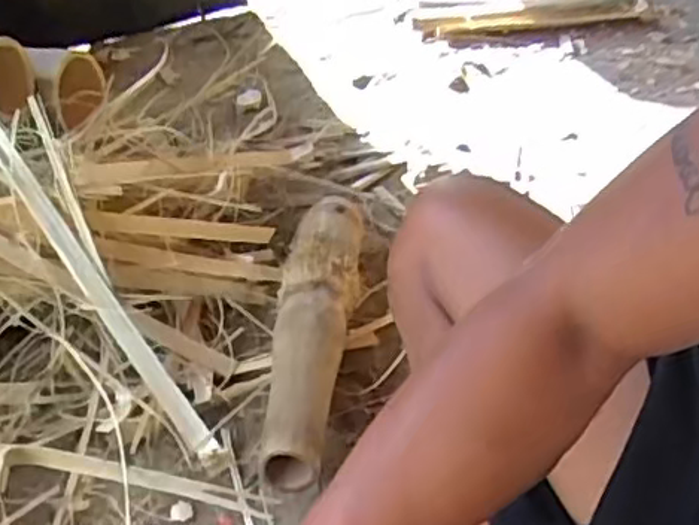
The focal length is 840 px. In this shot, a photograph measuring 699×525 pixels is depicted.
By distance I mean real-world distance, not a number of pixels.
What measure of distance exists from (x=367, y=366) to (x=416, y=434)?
1.775 ft

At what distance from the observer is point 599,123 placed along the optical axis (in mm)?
1434

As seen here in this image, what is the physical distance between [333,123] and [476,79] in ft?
1.027

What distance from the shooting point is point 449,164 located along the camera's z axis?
1313mm

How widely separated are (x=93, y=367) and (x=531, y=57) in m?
1.183

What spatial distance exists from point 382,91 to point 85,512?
998mm

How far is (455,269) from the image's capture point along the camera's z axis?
0.611m

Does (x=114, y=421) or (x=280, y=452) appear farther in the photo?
(x=114, y=421)

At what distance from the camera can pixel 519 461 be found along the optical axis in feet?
1.350

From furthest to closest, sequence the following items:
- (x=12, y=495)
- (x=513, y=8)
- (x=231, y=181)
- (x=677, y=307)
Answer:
(x=513, y=8) → (x=231, y=181) → (x=12, y=495) → (x=677, y=307)

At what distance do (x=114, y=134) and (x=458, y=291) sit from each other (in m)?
0.565

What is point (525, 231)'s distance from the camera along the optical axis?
0.606 m

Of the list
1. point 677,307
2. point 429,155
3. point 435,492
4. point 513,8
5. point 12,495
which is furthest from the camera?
point 513,8

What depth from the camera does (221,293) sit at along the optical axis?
1.010 meters

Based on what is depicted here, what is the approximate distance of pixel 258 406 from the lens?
0.921 metres

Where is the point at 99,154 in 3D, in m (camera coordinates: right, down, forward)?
(-0.294, -0.127, 0.987)

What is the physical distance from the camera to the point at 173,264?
0.993 m

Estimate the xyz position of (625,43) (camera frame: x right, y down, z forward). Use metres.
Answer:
(0.583, -0.462, 1.773)

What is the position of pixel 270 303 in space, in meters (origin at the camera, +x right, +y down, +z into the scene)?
(-0.099, 0.051, 1.051)

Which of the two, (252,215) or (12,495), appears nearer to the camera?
(12,495)

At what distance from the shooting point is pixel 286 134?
145.0 cm

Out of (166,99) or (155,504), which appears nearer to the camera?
(155,504)

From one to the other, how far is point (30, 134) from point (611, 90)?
3.520 ft
